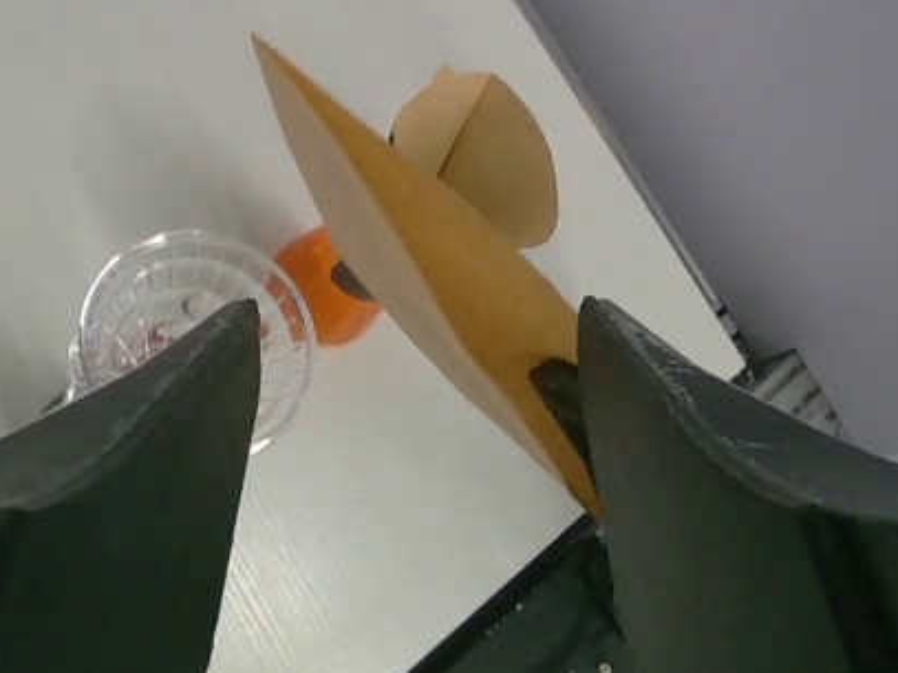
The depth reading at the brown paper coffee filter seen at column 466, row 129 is 0.53 m.
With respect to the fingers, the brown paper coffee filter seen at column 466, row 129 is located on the right.
